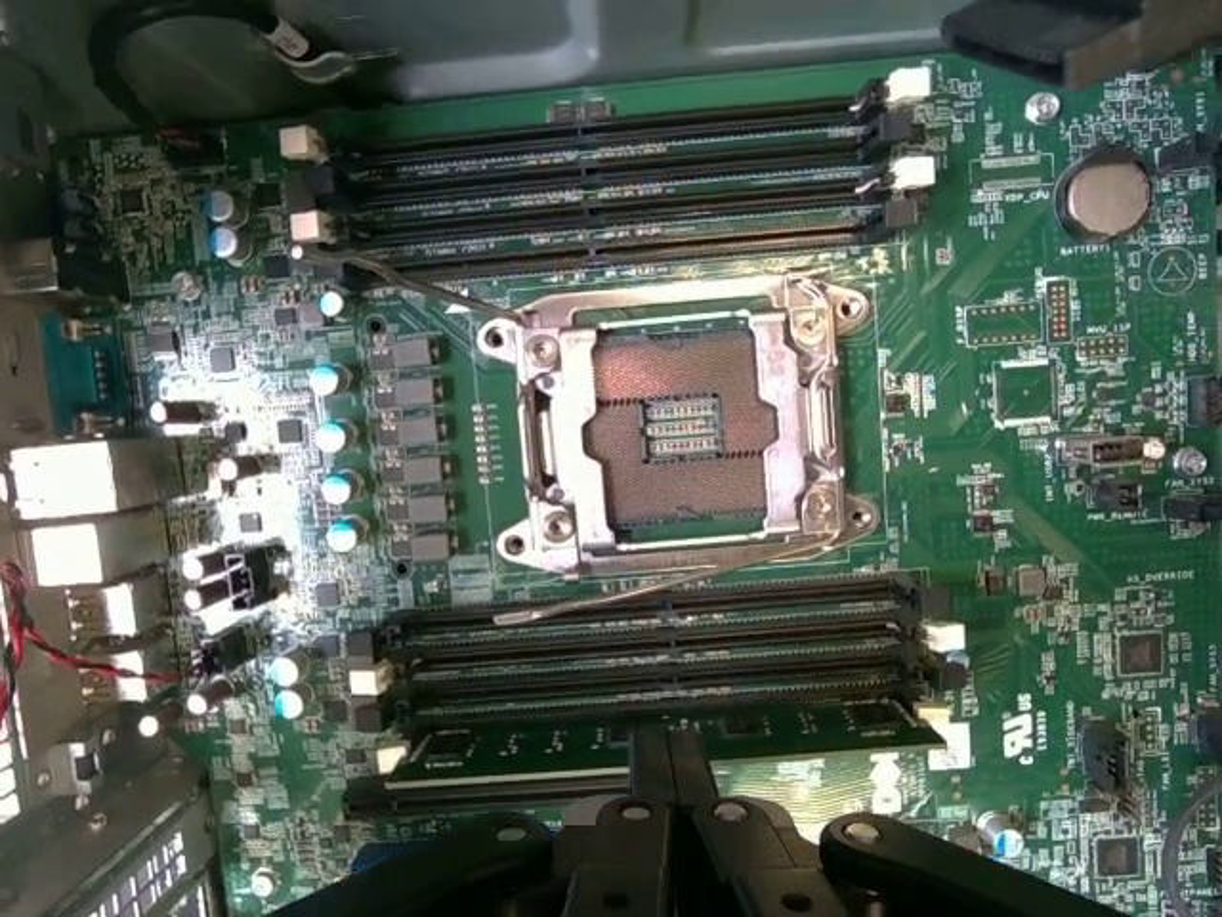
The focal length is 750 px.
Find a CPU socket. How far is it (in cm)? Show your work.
Pixel: (680, 402)
Edges: (521, 437), (839, 412)
Apparent span = √((839 − 521)² + (437 − 412)²) = 319 px
True span ≈ 8.3 cm
Distance = focal length × true span ÷ apparent span = 750 × 8.3 ÷ 319 = 19.5 cm
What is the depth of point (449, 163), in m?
0.196
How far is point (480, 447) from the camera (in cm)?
20.4
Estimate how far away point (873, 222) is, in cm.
18.6
